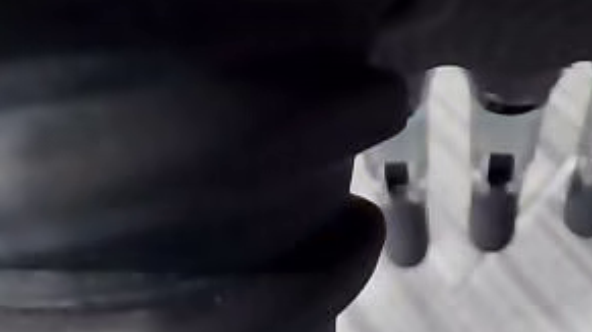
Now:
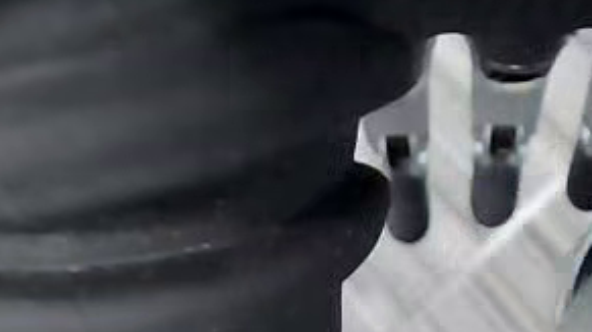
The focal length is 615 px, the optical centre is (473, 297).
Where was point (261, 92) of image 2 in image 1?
on the gripper
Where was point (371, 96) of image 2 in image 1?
on the gripper
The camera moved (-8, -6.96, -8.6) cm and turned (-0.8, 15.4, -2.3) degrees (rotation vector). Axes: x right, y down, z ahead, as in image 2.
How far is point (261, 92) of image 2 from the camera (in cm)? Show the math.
Same point in image 1: it moves with the camera, so can't triangulate
Depth by eye ~ 4.9 cm
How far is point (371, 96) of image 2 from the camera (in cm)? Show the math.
Same point in image 1: it moves with the camera, so can't triangulate
Depth by eye ~ 6.0 cm
